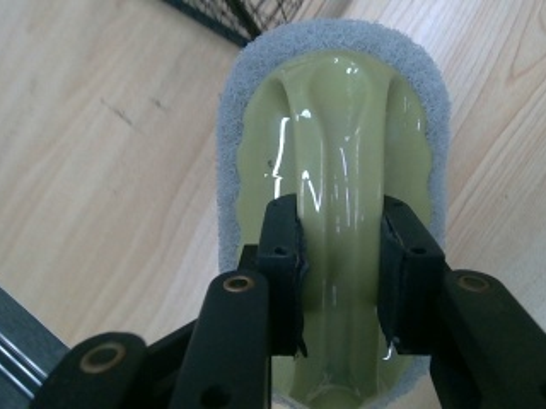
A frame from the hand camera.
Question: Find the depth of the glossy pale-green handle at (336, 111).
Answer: 3.5 in

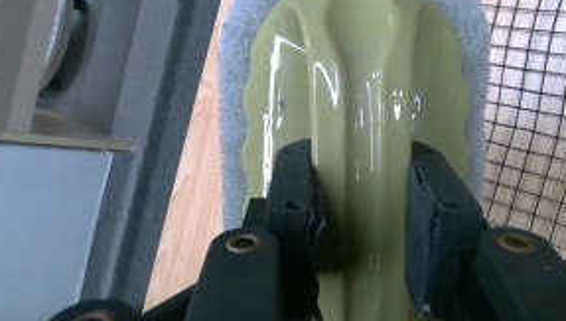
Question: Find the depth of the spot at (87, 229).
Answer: 56.6 in

